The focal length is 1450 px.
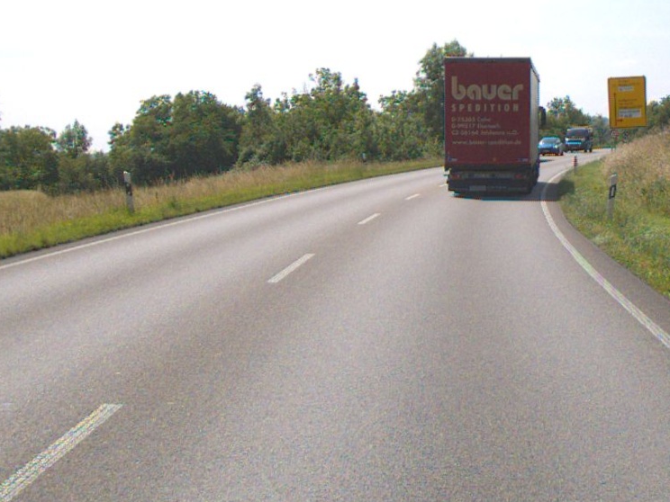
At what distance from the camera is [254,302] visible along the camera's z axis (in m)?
14.3

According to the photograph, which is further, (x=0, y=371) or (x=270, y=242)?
(x=270, y=242)

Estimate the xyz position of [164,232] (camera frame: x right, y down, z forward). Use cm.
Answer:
(-301, -32, 2610)

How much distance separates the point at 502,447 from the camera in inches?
293

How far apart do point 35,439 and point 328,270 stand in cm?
1023

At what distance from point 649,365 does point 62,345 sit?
447 cm

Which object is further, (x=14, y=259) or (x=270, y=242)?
(x=270, y=242)

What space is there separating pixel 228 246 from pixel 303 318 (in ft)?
30.4

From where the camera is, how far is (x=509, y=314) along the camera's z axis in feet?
43.9

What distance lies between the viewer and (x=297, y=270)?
17899mm

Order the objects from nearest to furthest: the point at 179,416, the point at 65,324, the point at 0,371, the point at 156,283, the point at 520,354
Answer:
the point at 179,416
the point at 0,371
the point at 520,354
the point at 65,324
the point at 156,283

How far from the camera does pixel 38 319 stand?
1326 centimetres

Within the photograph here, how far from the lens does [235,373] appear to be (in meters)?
9.82

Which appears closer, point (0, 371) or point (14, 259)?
point (0, 371)

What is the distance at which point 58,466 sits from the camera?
714 centimetres

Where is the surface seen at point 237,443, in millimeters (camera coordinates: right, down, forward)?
(-499, 944, 7643)

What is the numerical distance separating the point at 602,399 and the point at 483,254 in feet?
39.0

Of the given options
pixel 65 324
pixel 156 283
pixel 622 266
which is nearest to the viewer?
pixel 65 324

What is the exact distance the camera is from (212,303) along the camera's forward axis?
1434cm

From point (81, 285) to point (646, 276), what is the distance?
6596mm

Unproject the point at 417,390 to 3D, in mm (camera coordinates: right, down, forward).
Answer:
(524, 840, 9224)

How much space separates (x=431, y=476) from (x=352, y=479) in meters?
0.38

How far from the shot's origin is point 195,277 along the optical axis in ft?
56.4
